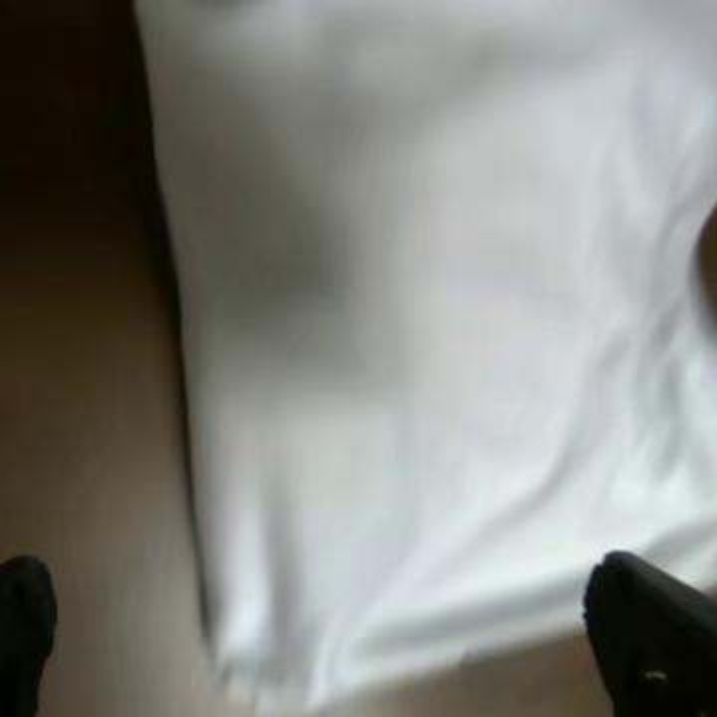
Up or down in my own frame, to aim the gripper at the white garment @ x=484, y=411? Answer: Down
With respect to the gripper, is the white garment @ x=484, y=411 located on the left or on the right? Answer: Right
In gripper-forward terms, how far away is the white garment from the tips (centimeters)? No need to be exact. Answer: 13 cm
